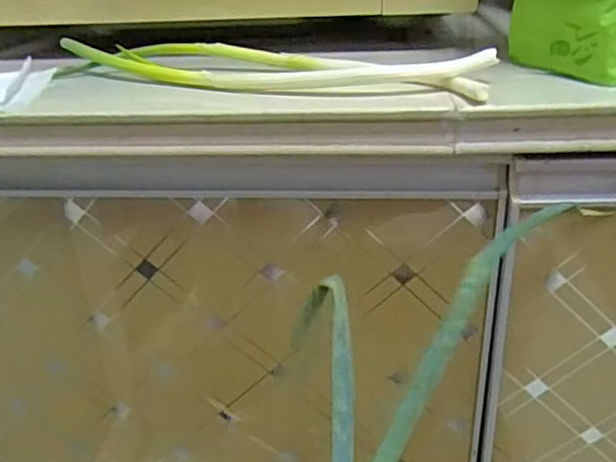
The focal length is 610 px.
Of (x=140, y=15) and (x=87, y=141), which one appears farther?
(x=140, y=15)

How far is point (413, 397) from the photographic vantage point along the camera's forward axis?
31.0 cm

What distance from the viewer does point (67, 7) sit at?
59.0 centimetres

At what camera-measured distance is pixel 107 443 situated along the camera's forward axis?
3.114ft

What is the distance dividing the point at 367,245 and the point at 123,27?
0.348 m

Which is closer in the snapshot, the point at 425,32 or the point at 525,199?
the point at 525,199

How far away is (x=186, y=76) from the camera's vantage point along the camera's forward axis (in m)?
0.453

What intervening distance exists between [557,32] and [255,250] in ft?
1.893

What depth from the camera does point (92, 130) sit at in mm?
441

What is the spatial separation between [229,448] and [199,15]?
566 mm

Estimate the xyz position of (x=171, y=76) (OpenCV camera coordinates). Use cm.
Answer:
(-10.4, -11.8, 46.3)

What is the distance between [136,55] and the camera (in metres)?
0.492

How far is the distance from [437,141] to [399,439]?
0.194m

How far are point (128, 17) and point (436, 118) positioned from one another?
0.372 m

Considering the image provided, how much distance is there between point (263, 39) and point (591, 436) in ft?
1.618

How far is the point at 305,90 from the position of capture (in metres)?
0.456

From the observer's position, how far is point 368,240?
0.695m

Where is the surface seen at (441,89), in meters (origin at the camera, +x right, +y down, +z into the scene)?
(0.093, -0.098, 0.424)

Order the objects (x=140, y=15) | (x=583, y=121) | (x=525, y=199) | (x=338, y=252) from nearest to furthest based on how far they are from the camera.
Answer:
(x=583, y=121) < (x=525, y=199) < (x=140, y=15) < (x=338, y=252)

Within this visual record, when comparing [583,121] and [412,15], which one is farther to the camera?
[412,15]

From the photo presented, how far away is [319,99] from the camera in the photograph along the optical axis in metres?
0.451

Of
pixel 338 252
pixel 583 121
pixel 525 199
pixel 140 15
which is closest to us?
pixel 583 121

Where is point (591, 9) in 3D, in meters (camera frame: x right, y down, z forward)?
(0.188, -0.147, 0.403)
